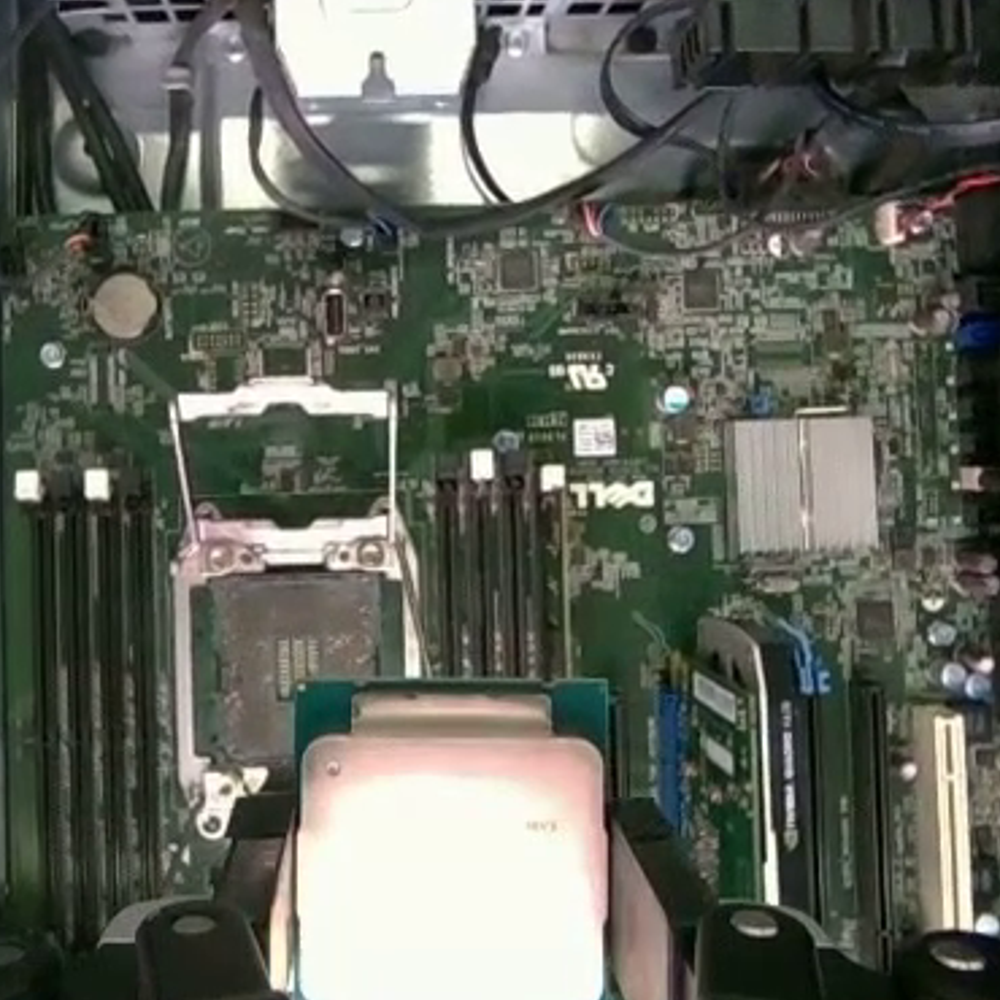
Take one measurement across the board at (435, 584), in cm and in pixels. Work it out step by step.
Physical size ≈ 30.0 cm
Endpoints: (3, 589), (960, 578)
Apparent size = √((960 − 3)² + (589 − 578)²) = 957 px
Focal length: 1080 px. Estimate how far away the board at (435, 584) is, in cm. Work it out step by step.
Depth = focal length × physical size / apparent size = 1080 × 30.0 / 957 = 33.9 cm
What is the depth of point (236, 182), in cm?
35.2
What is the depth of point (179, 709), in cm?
32.8
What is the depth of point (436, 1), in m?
0.259
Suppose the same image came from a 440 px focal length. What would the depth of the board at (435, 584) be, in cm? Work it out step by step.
Depth = focal length × physical size / apparent size = 440 × 30.0 / 957 = 13.8 cm
